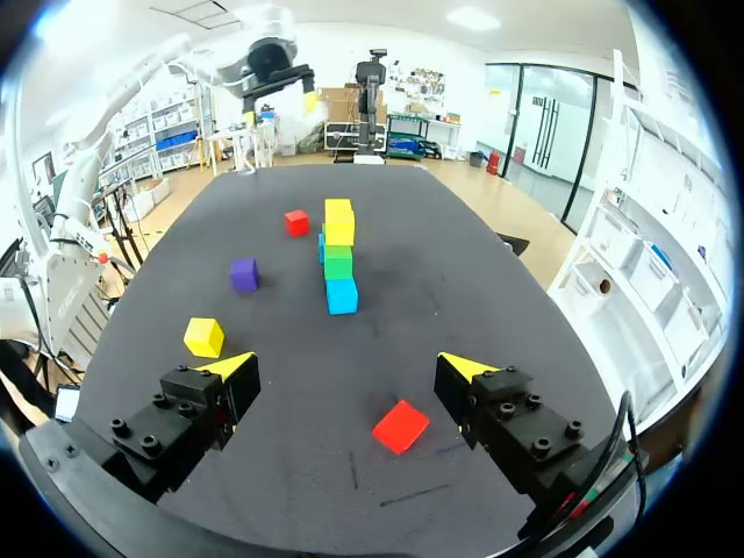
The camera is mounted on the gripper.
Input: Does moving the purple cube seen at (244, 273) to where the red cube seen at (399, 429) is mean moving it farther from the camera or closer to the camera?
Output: closer
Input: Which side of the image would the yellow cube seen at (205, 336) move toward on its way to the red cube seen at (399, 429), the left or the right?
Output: right
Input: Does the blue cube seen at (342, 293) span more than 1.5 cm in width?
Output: yes
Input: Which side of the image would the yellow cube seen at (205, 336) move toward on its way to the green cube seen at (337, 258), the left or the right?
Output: right
